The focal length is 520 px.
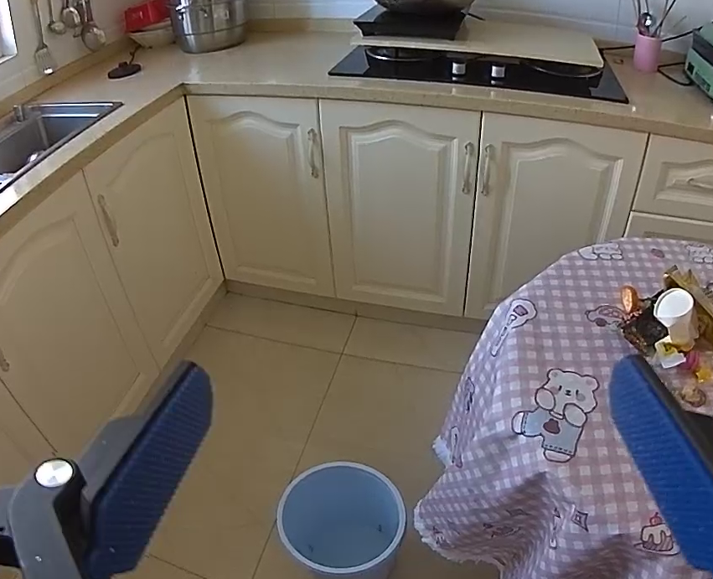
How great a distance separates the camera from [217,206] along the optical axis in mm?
1550

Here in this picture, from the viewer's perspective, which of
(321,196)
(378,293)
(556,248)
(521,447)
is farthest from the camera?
(378,293)

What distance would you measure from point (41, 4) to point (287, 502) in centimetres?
159.8

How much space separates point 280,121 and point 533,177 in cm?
66.2

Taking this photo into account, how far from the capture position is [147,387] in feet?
4.523

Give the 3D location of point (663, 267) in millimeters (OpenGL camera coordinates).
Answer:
(492, 23, -725)

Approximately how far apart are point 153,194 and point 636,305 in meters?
1.150

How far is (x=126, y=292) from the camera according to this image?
1.238m

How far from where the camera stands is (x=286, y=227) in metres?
1.517

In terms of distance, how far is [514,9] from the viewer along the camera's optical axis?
1.406 metres

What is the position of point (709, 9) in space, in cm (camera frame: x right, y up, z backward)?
(111.1, 86.0, -116.7)

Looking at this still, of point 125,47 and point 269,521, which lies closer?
point 269,521

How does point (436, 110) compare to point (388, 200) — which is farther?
point (388, 200)

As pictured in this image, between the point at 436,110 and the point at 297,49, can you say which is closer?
the point at 436,110

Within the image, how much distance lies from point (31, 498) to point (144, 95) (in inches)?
53.77

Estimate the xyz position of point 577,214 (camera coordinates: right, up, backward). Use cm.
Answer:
(55.8, 18.2, -120.9)

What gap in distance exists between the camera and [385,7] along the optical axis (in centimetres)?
122.8

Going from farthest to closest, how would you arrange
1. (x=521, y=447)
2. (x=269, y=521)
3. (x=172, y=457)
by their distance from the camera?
(x=269, y=521) > (x=521, y=447) > (x=172, y=457)

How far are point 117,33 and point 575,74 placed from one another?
5.225 feet

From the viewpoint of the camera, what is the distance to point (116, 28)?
1596 mm

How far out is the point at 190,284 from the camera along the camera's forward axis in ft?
5.055

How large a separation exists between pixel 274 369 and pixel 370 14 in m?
1.064

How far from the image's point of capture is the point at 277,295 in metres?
1.748
